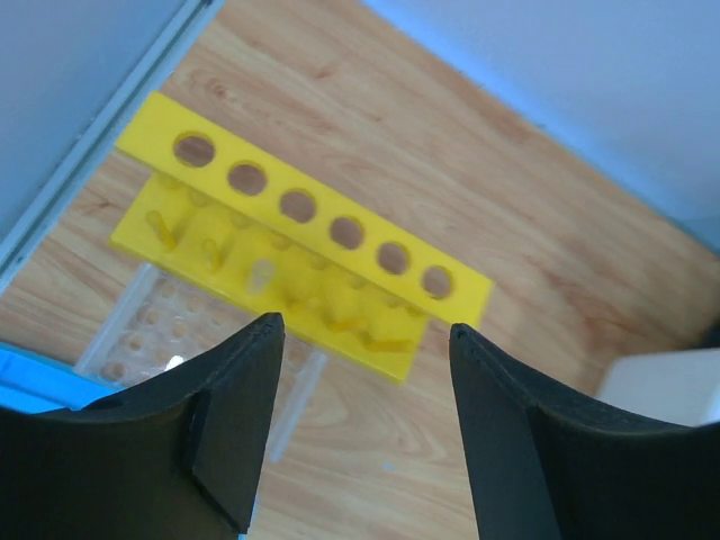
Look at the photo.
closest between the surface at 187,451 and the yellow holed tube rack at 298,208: the surface at 187,451
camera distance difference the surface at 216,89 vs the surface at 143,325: 5 centimetres
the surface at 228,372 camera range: 9 centimetres
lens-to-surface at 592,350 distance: 41 centimetres
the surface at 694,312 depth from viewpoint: 46 centimetres
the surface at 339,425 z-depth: 33 centimetres
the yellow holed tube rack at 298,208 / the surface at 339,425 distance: 17 centimetres
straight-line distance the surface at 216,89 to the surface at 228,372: 31 centimetres
